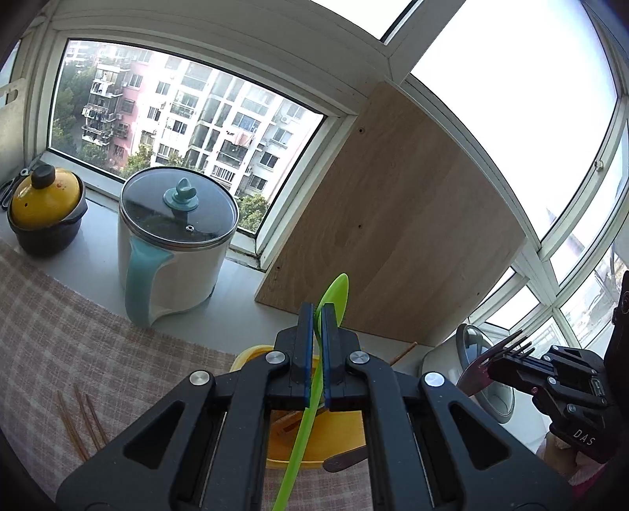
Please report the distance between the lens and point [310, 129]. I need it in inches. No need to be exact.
That's 15 in.
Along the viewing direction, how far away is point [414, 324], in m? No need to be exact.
Close to 0.53 m.
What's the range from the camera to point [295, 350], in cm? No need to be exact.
It's roughly 8 cm from the lens.
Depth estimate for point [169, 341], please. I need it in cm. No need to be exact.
That's 27 cm.
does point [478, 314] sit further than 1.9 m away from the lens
no
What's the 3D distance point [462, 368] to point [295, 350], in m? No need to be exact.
About 0.43 m apart.
